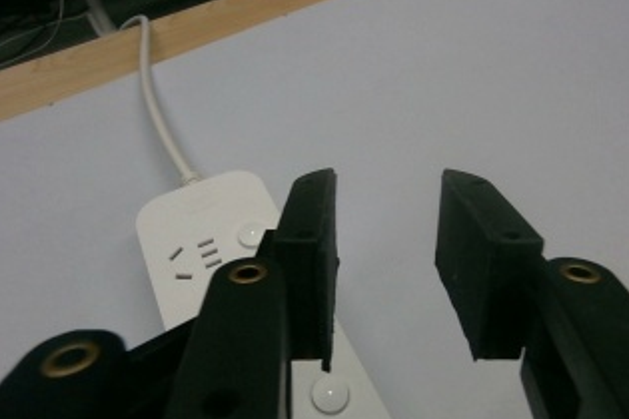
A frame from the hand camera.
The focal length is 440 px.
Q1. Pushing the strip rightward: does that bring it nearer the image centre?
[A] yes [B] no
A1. A

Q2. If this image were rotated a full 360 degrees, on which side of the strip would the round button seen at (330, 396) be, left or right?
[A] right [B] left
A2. A

